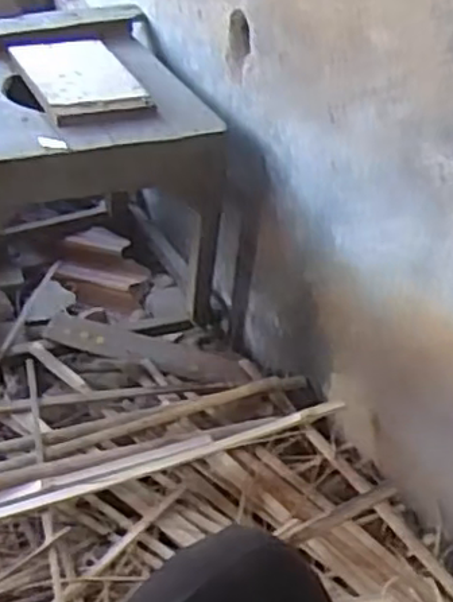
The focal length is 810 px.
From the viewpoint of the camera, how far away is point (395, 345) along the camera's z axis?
1114 millimetres

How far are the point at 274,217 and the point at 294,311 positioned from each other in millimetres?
154

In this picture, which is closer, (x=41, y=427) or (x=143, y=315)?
(x=41, y=427)

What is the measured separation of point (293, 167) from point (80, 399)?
47.8 cm

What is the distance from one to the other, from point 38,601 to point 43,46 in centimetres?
87.9

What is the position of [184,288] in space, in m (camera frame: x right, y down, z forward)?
(-0.080, -0.022, 1.537)

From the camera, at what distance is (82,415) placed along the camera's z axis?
1.233m

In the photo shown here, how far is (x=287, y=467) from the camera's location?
118.0cm

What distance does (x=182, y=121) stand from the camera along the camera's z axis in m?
1.247

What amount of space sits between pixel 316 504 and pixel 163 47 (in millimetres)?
839

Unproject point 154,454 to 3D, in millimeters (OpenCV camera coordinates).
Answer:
(-100, 214, 1122)

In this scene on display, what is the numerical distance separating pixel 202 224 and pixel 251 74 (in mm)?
359

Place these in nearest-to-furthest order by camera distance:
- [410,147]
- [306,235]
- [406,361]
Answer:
[410,147], [406,361], [306,235]

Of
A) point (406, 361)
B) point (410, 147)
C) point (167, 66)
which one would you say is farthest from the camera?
point (167, 66)

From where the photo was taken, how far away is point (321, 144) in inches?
44.77

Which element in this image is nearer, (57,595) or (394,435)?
(57,595)

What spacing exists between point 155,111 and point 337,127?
1.011 ft

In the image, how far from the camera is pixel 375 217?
1067 millimetres

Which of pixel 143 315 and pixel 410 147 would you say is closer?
pixel 410 147

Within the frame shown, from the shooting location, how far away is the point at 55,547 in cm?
106.0

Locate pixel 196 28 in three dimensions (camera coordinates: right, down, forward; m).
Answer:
(-0.049, -0.443, 1.351)

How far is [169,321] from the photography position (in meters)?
1.444

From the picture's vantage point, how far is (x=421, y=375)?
1.089 meters
